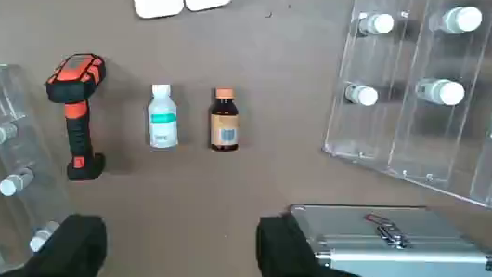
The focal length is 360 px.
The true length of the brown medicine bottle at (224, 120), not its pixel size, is 0.098 metres.
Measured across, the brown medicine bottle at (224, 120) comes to 0.046 metres.
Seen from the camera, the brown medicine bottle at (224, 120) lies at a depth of 0.562 metres.
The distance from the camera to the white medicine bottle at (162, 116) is 0.561 metres.
